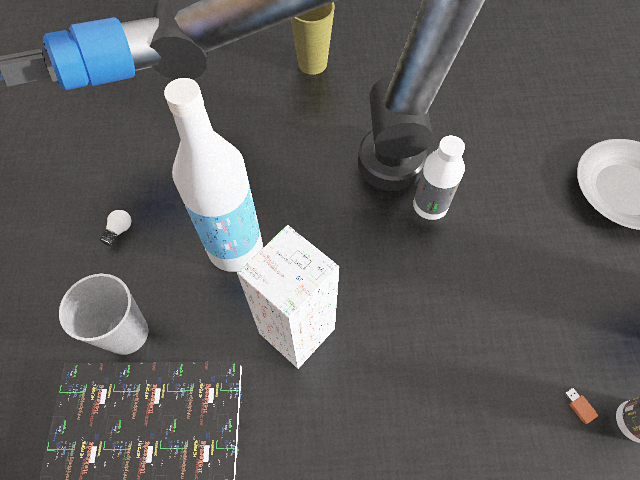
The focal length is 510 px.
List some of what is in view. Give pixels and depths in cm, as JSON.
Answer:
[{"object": "bulb", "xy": [115, 226], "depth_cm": 69.5}, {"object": "plug", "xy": [581, 406], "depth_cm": 60.4}]

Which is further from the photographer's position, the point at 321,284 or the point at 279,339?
the point at 279,339

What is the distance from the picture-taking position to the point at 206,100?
828 millimetres

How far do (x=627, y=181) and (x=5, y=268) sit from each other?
2.899 ft

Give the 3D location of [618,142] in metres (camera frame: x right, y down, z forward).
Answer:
(0.442, -0.145, 0.763)

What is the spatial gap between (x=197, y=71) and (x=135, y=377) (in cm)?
39.3

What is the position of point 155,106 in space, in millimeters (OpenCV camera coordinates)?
(-263, -213, 822)

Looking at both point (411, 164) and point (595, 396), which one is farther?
point (411, 164)

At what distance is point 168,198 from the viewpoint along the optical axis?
2.442 ft

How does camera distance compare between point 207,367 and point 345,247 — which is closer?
point 207,367

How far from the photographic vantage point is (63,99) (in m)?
0.83

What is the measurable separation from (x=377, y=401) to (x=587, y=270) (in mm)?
336

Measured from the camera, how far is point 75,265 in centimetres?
69.7

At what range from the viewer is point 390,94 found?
62.5 cm

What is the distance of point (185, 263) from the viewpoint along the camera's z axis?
69.7 centimetres

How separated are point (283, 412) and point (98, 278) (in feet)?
0.86

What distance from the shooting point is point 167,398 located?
594 mm

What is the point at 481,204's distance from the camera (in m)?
0.74
